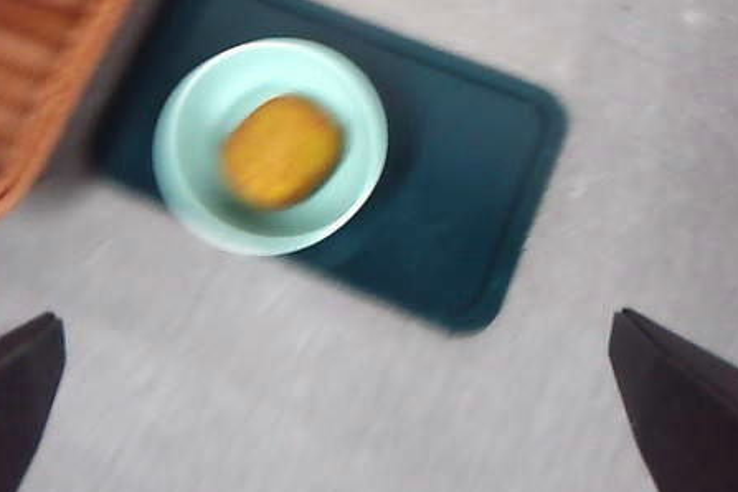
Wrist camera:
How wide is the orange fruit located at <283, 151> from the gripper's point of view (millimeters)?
approximately 72 mm
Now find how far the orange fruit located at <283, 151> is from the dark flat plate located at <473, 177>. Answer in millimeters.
approximately 120 mm
